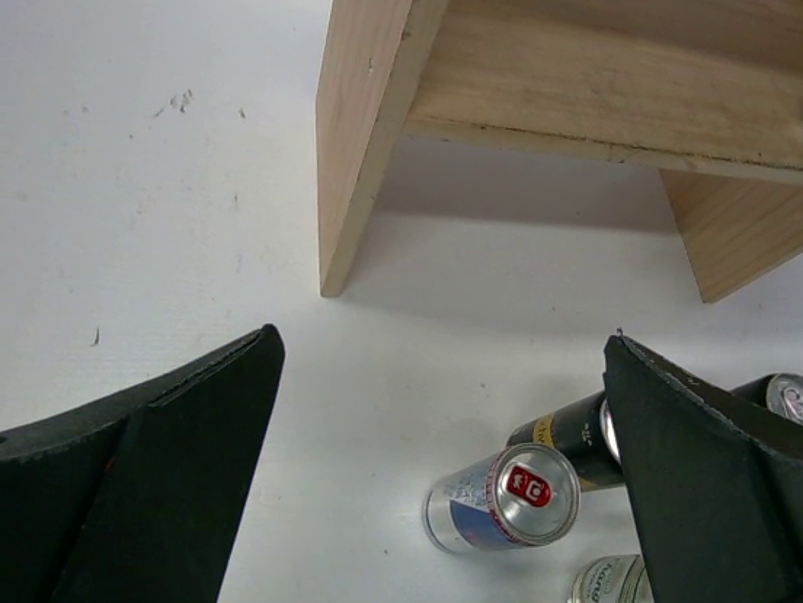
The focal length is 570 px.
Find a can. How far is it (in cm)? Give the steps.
Location: (515, 498)
Edge pixels: (496, 453), (506, 548)
Size in pixels = √((506 - 496)² + (548 - 453)²) = 96 px
True size ≈ 5.1 cm
Distance = focal length × true size / size in pixels = 570 × 5.1 / 96 = 30.3 cm
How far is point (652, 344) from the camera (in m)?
0.540
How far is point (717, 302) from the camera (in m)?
0.595
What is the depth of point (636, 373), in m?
0.124
